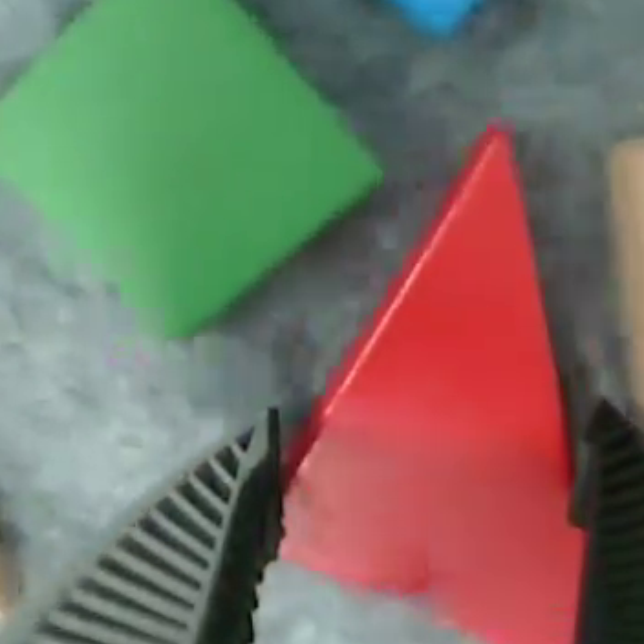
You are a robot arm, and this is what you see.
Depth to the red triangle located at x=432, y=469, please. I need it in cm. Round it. The red triangle located at x=432, y=469 sits about 11 cm away.
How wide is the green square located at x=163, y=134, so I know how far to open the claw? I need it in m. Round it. The green square located at x=163, y=134: about 0.03 m.
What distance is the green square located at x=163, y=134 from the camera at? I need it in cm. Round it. The camera is 9 cm from the green square located at x=163, y=134.
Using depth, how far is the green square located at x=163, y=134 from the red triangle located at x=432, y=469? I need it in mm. Estimated: 56 mm.
